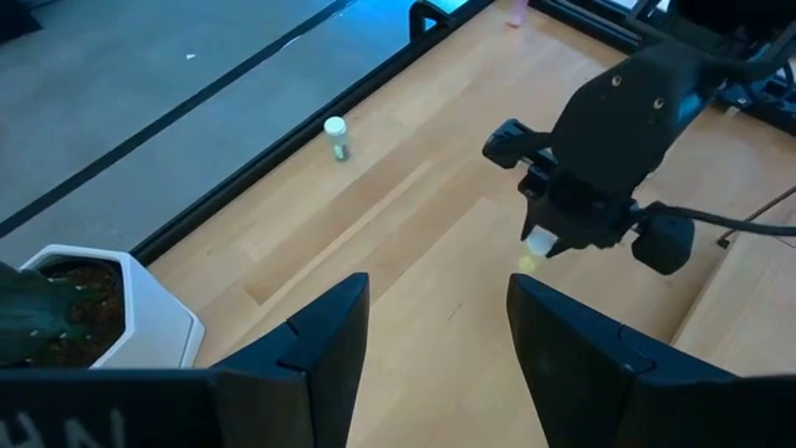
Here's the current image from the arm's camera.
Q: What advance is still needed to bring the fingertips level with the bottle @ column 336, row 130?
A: 427 mm
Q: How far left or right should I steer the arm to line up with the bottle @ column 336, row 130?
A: 95 mm to the left
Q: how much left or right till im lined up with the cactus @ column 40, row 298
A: 283 mm to the left
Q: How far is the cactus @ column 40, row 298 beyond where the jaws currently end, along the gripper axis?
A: 165 mm
